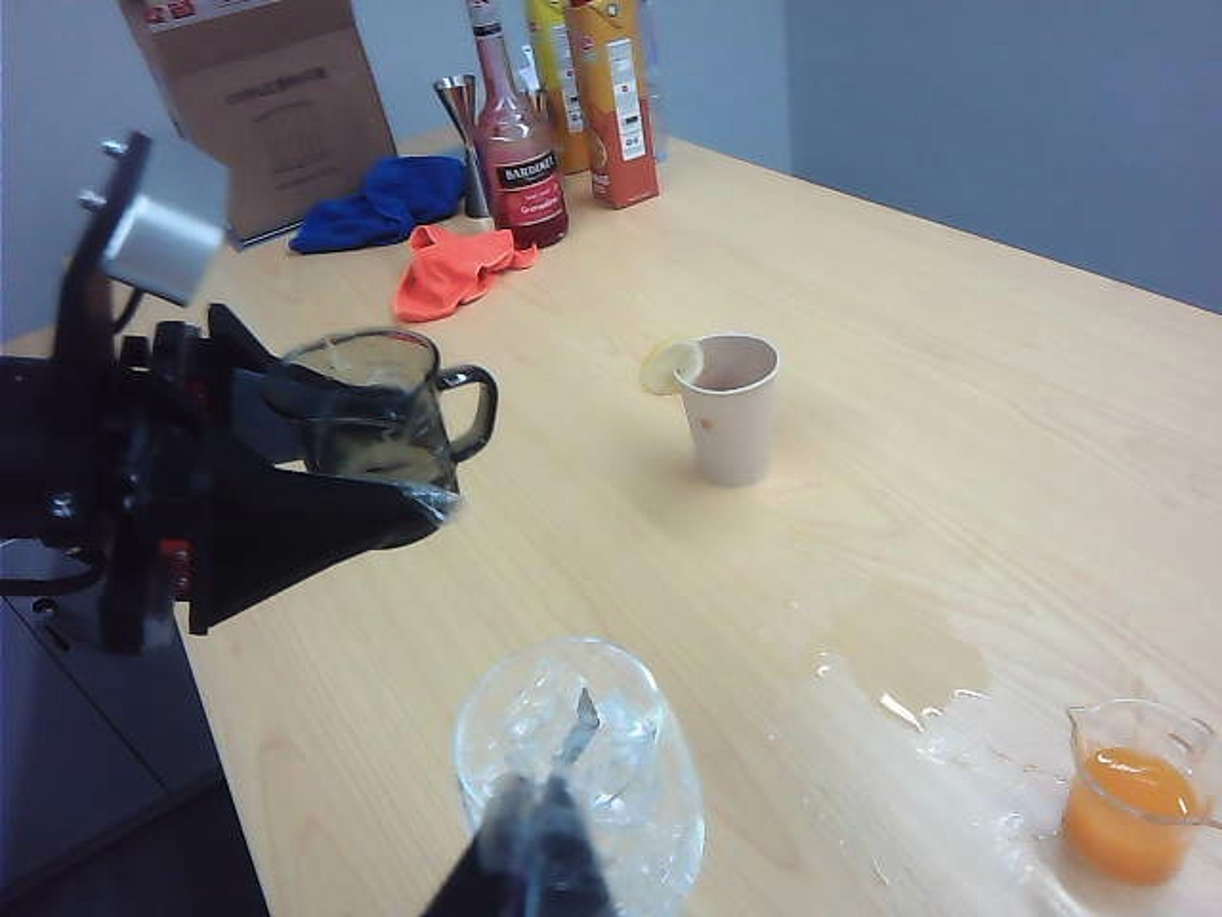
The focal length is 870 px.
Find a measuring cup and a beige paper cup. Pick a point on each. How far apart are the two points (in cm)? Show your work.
Measuring cup: pixel (1138, 746), depth ≈ 43.2 cm
Beige paper cup: pixel (732, 396), depth ≈ 57.0 cm
Gap across the image ≈ 25.9 cm
Depth gap = 57.0 - 43.2 = 13.8 cm
Straight-line distance = √(gap across the image² + depth gap²) = √(25.9² + 13.8²) = 29.3 cm
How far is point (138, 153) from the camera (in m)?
0.24
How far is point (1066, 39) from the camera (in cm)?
173.2
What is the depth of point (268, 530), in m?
0.26
